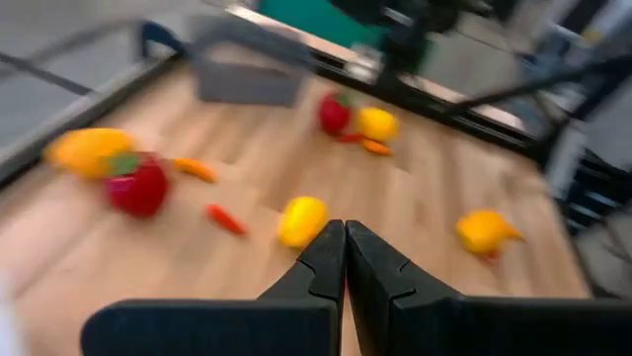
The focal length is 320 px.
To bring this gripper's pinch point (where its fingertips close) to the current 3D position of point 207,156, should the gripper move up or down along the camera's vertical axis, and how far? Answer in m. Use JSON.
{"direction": "up", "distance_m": 0.051}

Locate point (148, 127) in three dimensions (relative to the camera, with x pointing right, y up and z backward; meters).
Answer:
(-0.234, 0.074, -0.440)

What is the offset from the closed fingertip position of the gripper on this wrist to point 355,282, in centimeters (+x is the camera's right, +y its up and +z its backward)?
(0.0, -0.8, 2.5)

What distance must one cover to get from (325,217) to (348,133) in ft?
0.737

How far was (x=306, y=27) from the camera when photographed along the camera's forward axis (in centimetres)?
152.2

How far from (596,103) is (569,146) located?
0.086 m

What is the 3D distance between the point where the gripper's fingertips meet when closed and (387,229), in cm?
34.0

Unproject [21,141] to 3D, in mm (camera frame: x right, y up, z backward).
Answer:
(-336, 44, -359)

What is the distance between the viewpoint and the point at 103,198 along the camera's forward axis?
1.151 ft

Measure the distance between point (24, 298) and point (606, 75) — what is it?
849 millimetres

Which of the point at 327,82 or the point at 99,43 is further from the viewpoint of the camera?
the point at 99,43

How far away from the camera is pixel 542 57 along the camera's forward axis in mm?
2332

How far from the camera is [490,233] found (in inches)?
16.49

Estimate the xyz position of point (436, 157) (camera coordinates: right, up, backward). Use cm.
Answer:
(21.7, 4.2, -58.2)

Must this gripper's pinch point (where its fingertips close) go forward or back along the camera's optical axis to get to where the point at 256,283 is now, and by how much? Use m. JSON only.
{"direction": "forward", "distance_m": 0.226}

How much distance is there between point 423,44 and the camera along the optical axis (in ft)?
1.911

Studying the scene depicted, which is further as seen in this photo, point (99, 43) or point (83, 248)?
point (99, 43)

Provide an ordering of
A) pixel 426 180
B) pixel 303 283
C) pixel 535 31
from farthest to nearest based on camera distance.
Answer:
1. pixel 535 31
2. pixel 426 180
3. pixel 303 283

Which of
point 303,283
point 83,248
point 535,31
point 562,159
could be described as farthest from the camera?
point 535,31

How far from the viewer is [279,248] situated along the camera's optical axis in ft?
1.213

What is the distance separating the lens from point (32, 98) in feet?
5.021

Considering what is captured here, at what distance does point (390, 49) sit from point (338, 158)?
0.265m

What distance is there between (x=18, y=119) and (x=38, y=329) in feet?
5.482

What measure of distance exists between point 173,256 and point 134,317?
1.078ft

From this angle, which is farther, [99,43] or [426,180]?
[99,43]

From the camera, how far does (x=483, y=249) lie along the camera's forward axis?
42.5 cm

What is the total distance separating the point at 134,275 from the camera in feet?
1.007
